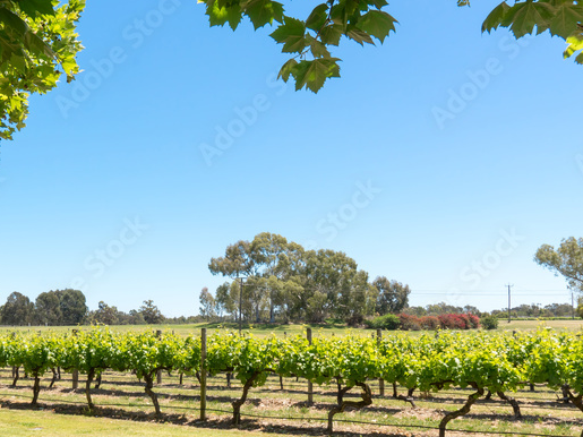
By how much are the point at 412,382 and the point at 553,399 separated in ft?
33.2

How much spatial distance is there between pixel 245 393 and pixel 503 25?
12.3 meters

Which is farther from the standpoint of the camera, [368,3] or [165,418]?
[165,418]

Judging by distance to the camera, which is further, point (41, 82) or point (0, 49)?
point (41, 82)

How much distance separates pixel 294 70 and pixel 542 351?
38.4ft

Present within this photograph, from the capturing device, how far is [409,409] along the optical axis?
16.3 m

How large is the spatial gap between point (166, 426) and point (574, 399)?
8937 mm

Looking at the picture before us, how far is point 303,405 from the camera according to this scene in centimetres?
1615

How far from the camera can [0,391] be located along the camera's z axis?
65.4ft

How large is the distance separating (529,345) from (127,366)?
11.9 metres

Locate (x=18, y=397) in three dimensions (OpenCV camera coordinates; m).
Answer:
(-9.80, 6.44, 17.55)

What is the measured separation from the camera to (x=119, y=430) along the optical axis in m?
12.1

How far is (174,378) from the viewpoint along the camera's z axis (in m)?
26.3

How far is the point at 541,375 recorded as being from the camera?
42.0 feet

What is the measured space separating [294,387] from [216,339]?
31.3 ft

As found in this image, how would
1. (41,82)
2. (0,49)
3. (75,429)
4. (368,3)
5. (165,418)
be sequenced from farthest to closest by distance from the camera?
(165,418)
(75,429)
(41,82)
(368,3)
(0,49)

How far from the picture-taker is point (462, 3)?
13.0ft

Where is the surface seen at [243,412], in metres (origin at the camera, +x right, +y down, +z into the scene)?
(-1.36, 5.46, 14.75)

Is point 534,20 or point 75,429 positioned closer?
point 534,20

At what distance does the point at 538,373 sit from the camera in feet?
42.1

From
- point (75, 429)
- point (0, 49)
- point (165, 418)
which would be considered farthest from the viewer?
point (165, 418)

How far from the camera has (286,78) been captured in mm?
3328

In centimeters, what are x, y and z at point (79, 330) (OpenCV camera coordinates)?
(-827, 434, 1975)
